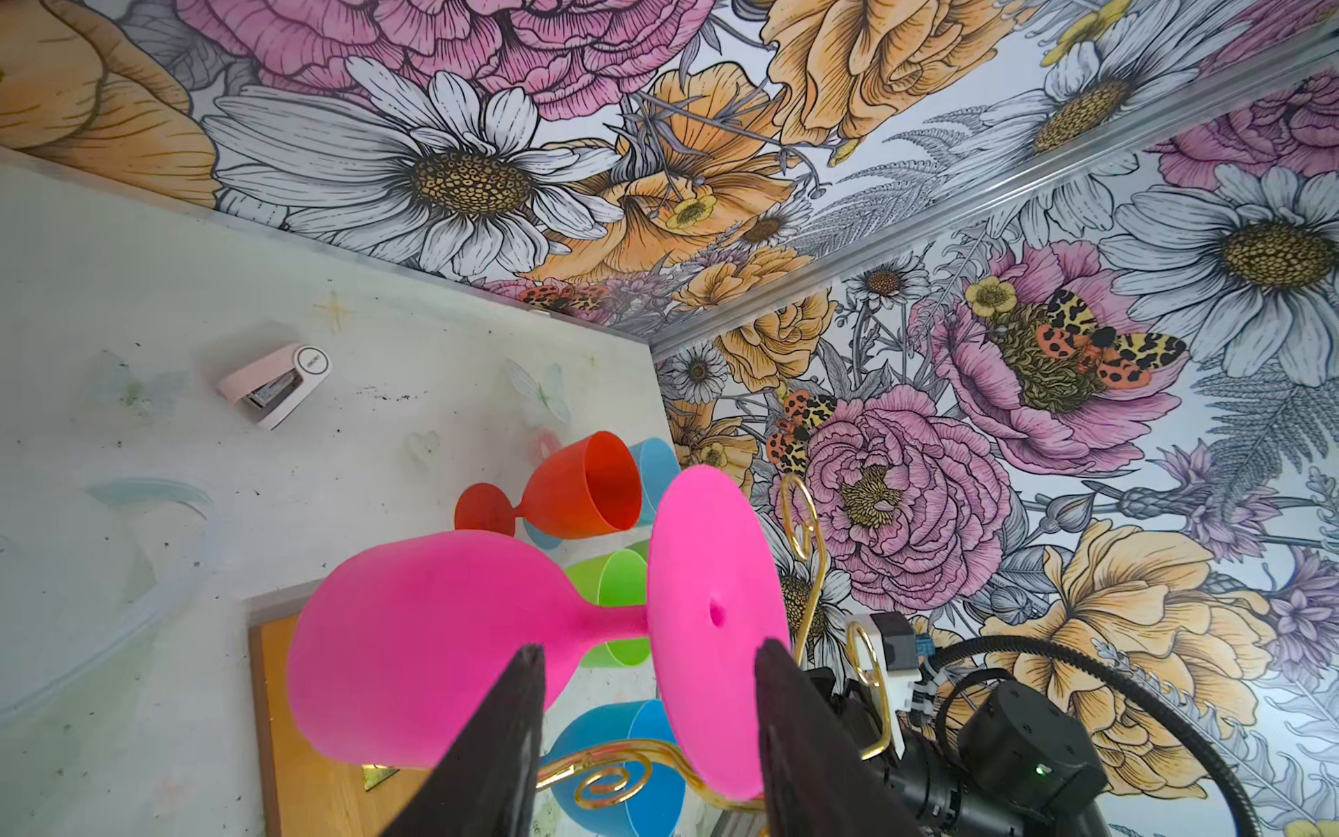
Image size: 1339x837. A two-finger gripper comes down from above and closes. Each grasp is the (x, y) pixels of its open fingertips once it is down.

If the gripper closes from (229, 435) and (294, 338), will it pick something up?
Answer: Yes

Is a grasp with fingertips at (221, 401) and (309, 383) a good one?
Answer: No

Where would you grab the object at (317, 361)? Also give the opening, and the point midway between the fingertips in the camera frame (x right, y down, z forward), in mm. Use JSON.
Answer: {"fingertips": [[238, 352], [307, 413]], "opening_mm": 58, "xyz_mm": [-284, -13, 354]}

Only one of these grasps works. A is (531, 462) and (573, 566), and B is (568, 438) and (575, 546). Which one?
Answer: B

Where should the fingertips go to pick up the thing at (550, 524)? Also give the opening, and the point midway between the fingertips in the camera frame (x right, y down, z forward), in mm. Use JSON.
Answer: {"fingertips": [[550, 449], [592, 546]], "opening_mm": 86, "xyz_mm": [-69, 76, 400]}

